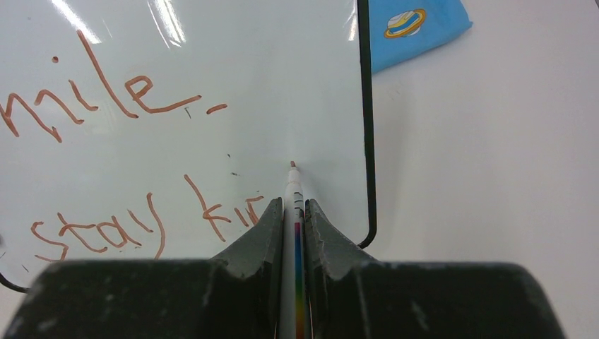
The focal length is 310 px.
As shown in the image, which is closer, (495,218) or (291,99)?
(291,99)

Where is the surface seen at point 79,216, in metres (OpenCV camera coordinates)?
(-0.153, 0.032, 0.211)

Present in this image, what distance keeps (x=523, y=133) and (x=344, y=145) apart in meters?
0.231

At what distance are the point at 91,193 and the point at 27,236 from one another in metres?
0.069

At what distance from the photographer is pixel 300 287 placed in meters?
0.094

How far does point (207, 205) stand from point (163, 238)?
4.7 cm

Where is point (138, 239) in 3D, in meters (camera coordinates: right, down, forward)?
(-0.118, 0.051, 0.223)

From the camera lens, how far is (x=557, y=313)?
235mm

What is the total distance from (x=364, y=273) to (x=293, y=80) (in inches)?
5.76

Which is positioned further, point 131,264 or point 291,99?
point 291,99

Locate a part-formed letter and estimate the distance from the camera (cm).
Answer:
(251, 210), 21.2 cm

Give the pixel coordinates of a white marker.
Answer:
(292, 187)

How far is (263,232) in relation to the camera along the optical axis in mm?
99

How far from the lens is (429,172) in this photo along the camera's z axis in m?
0.292

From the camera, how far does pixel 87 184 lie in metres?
0.199

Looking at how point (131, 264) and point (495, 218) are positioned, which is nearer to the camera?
point (131, 264)

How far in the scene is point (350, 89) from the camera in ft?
0.558

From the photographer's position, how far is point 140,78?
16.6 cm

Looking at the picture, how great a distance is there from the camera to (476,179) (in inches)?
11.28
